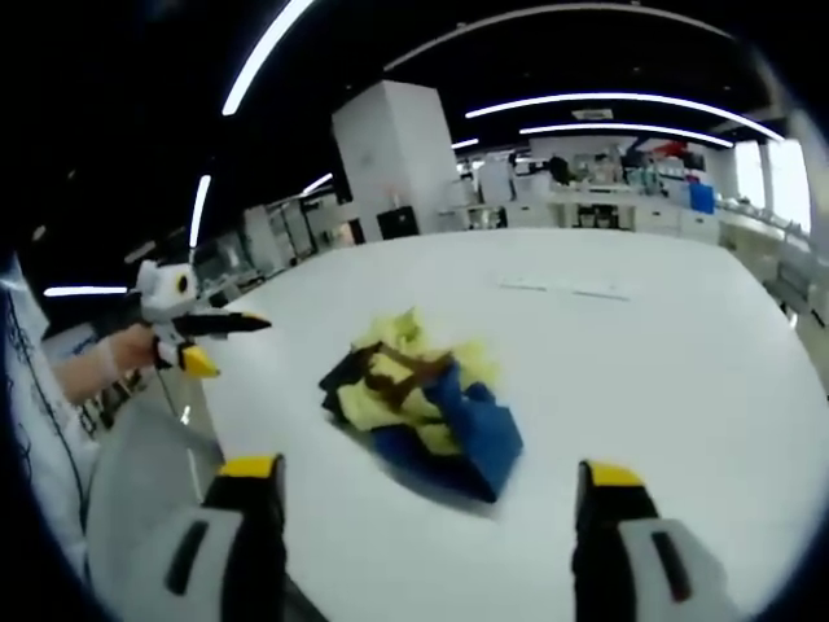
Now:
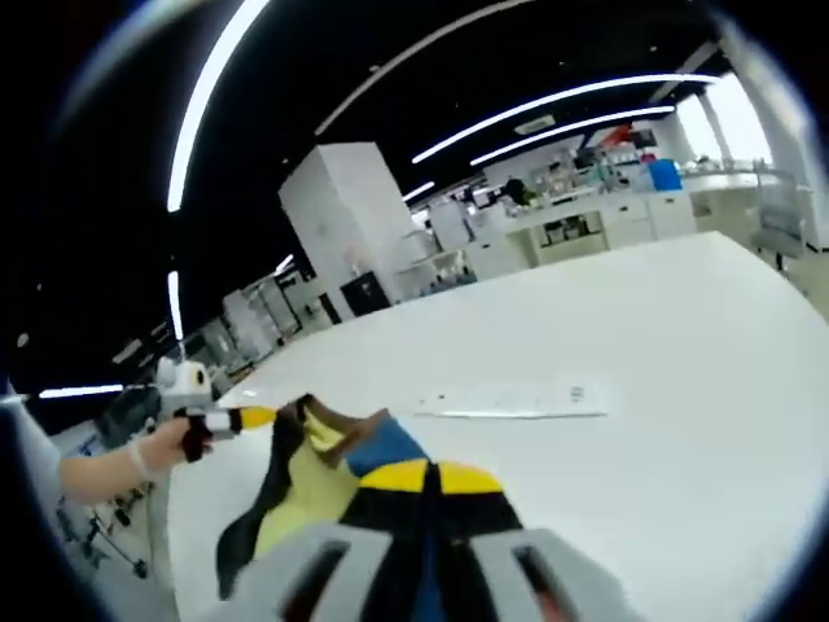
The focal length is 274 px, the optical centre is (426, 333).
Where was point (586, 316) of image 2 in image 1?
[615, 260]
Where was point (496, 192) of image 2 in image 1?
[538, 164]
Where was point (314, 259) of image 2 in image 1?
[353, 185]
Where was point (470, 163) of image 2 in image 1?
[520, 131]
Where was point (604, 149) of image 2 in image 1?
[653, 157]
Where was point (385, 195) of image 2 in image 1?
[436, 139]
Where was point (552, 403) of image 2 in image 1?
[596, 290]
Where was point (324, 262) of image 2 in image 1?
[363, 189]
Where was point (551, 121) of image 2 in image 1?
[609, 115]
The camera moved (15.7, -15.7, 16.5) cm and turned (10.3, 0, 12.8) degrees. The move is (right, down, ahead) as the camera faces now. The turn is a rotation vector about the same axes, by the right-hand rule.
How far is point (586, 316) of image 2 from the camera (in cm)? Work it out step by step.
Match in image 1: (615, 260)
Lens distortion: too large to triangulate
Estimated depth ≈ 42.5 cm
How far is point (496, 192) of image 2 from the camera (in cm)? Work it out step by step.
Match in image 1: (538, 164)
Lens distortion: too large to triangulate
Estimated depth ≈ 519.1 cm
